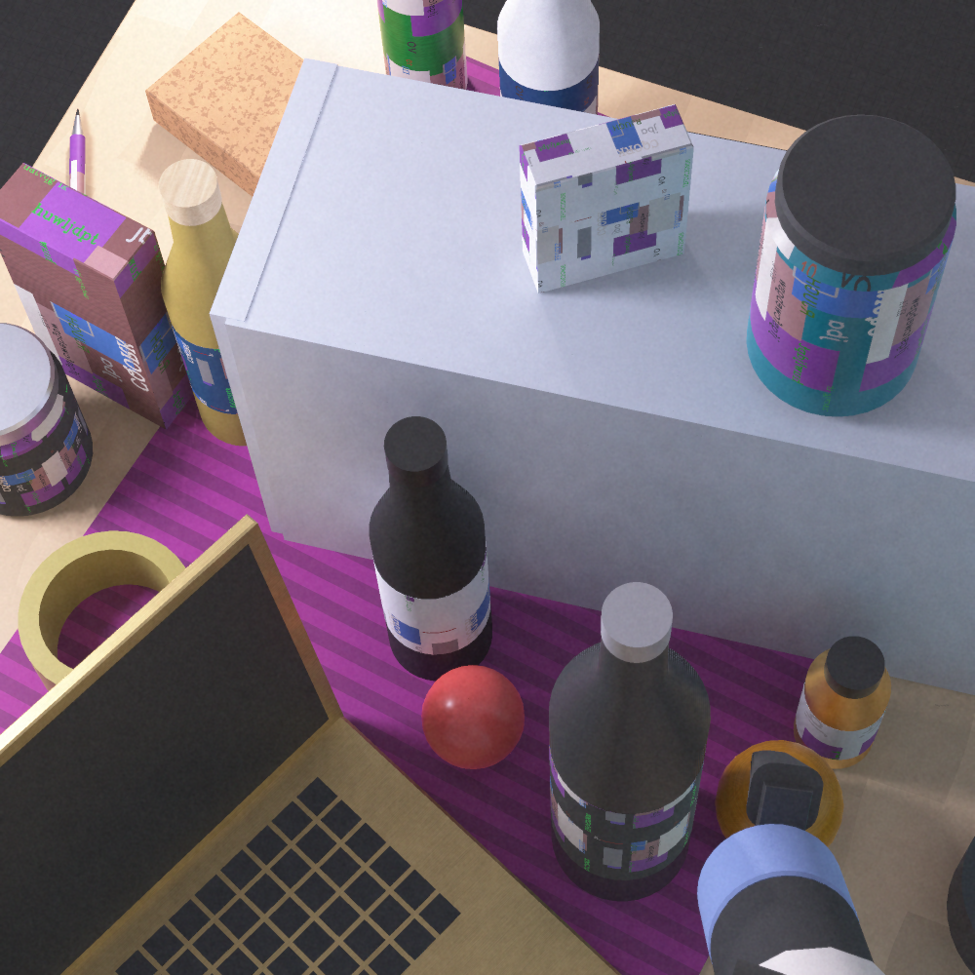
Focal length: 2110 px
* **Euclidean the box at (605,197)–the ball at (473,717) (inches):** 12.2
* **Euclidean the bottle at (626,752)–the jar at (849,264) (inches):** 9.6
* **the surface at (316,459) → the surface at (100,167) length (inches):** 13.6
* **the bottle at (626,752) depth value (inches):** 37.7
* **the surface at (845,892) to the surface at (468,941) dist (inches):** 12.2
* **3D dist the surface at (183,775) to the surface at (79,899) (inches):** 3.2
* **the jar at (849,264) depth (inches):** 34.6
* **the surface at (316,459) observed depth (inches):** 44.7
